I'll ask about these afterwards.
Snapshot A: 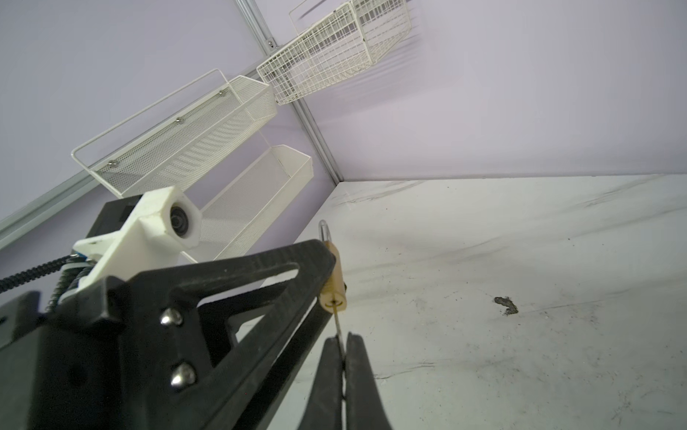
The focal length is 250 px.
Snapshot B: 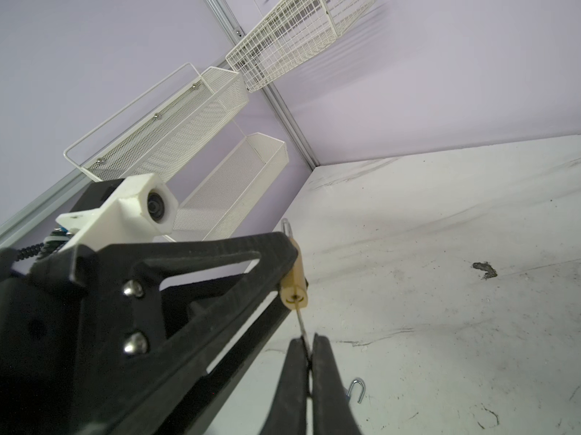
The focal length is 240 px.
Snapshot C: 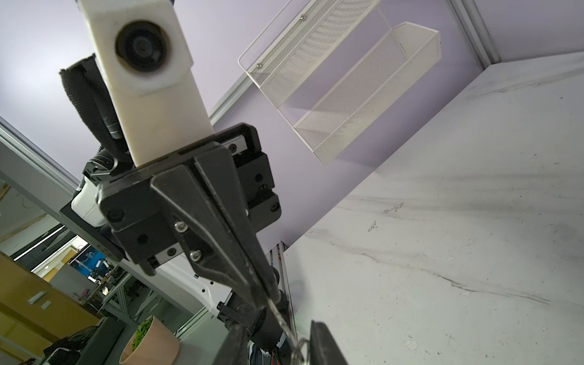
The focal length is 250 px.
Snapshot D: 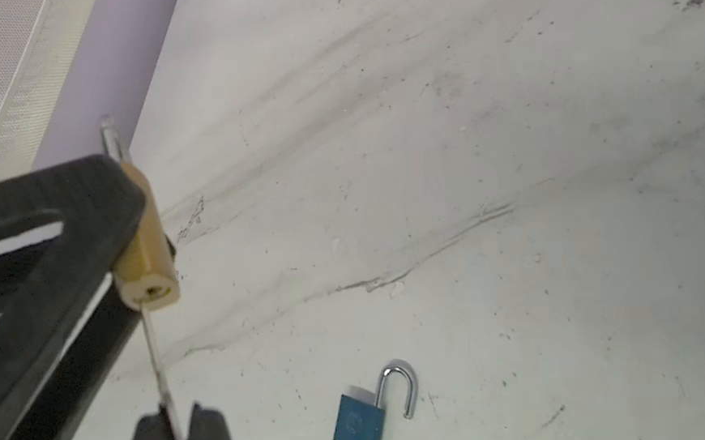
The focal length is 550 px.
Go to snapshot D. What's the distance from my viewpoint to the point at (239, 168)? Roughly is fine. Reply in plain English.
Depth: 48 centimetres.
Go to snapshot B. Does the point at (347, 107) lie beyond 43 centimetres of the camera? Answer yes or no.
Yes.
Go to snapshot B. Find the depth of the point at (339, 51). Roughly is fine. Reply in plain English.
About 54 centimetres.
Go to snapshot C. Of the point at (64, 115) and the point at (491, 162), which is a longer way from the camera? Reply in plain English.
The point at (64, 115) lies farther out.
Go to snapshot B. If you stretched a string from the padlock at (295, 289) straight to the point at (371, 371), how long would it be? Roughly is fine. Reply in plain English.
Roughly 31 centimetres in a straight line.
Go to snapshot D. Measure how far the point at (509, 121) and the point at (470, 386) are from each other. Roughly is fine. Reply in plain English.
Close to 14 centimetres.
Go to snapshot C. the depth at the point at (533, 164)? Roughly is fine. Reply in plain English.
It's 40 centimetres away.
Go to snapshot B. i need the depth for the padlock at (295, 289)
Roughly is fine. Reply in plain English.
Its depth is about 11 centimetres.
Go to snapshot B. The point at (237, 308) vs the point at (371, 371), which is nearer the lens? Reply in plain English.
Going with the point at (237, 308).
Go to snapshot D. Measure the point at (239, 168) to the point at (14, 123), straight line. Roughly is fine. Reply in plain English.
Around 21 centimetres, point to point.
